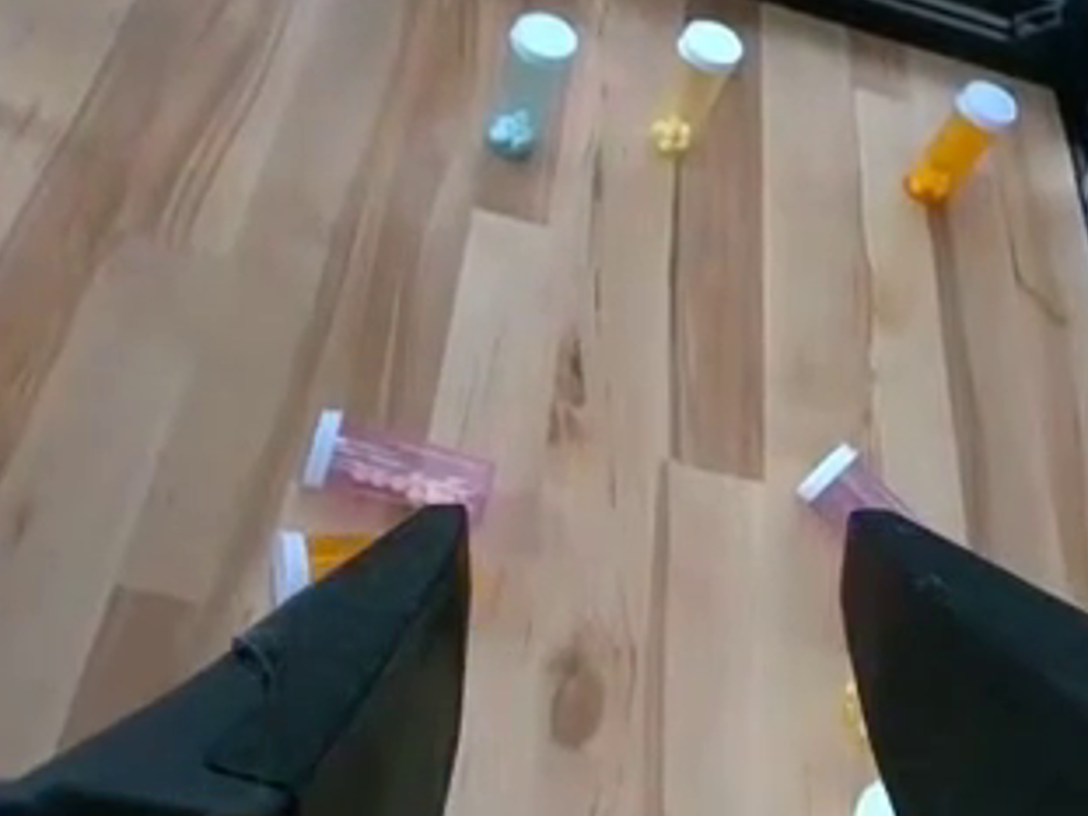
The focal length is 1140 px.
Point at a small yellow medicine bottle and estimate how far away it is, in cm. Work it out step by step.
Position in the image: (981, 117)
Opposite edges: (911, 194), (1003, 89)
Apparent size = sqrt((1003 - 911)^2 + (194 - 89)^2) = 140 px
Real size: about 6.5 cm
Distance from the camera = focal length * real size / apparent size = 1140 * 6.5 / 140 = 52.9 cm
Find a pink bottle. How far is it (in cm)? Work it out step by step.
Position in the image: (407, 474)
Opposite edges: (312, 445), (490, 483)
Apparent size = sqrt((490 - 312)^2 + (483 - 445)^2) = 182 px
Real size: about 6.5 cm
Distance from the camera = focal length * real size / apparent size = 1140 * 6.5 / 182 = 40.7 cm
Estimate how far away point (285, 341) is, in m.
0.42
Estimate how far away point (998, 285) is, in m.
0.55
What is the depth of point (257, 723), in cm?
6.4
